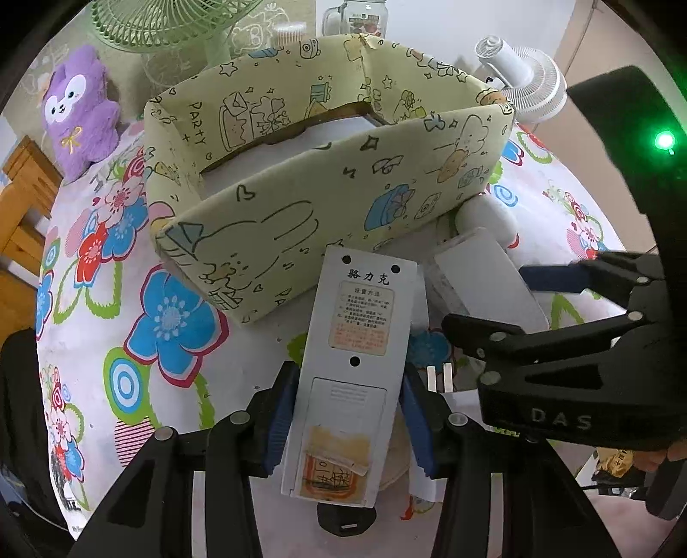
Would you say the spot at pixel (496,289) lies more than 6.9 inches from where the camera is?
Nope
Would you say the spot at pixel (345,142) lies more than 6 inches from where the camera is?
Nope
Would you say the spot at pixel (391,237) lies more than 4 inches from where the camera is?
Yep
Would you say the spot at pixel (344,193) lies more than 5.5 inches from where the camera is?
Nope
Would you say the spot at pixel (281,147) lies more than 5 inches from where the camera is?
Yep
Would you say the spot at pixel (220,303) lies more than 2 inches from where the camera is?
Yep
